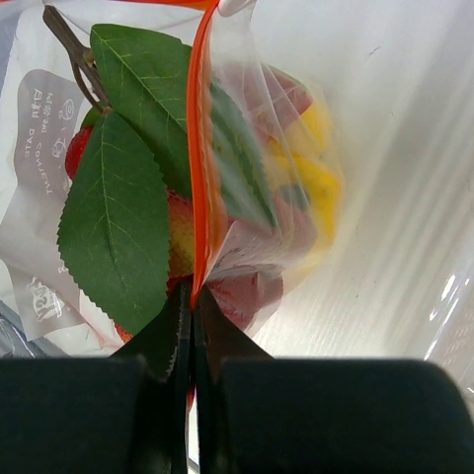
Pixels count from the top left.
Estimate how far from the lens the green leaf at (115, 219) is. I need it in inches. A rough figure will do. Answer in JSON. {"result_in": 5}
